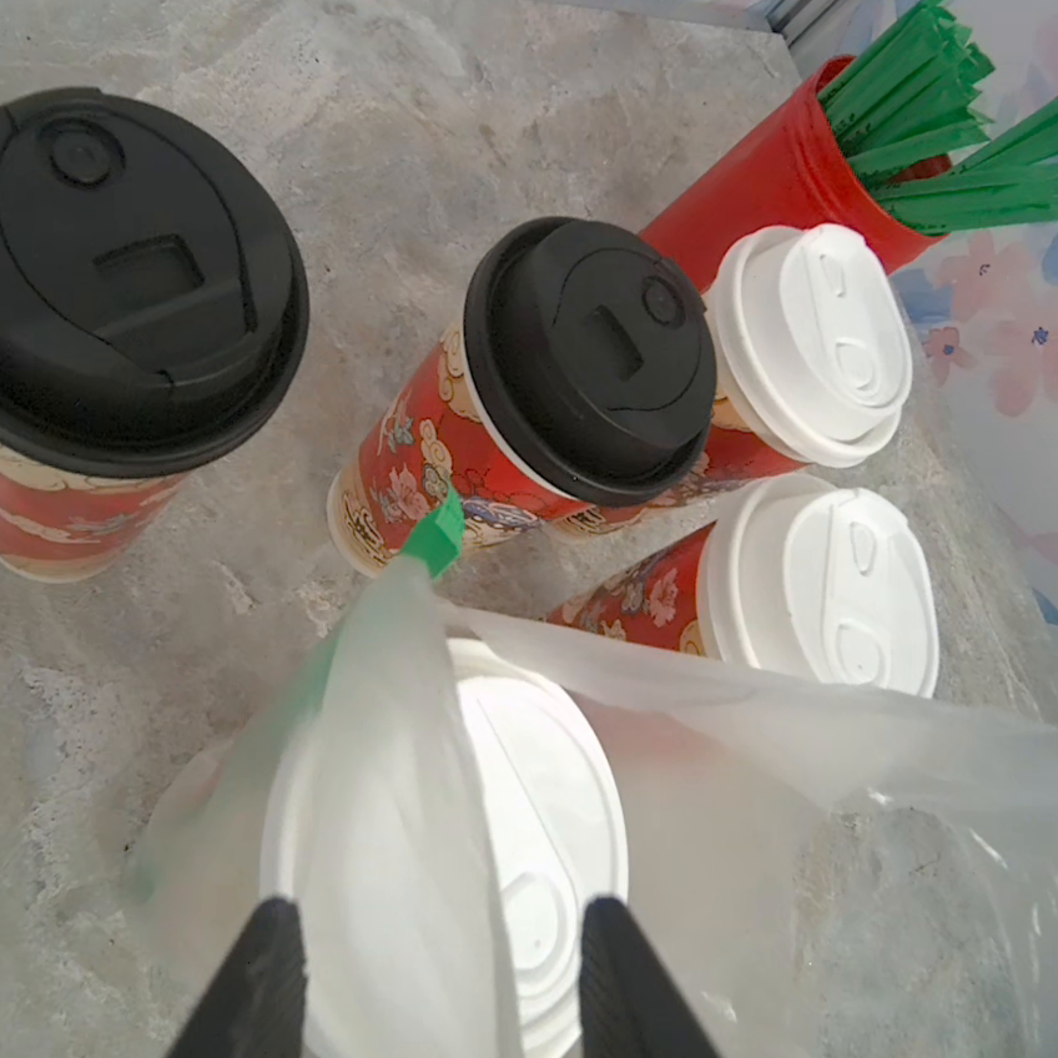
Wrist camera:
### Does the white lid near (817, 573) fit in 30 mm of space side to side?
no

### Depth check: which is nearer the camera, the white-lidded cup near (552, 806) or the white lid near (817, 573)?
white-lidded cup

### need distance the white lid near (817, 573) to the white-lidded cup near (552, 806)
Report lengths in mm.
111

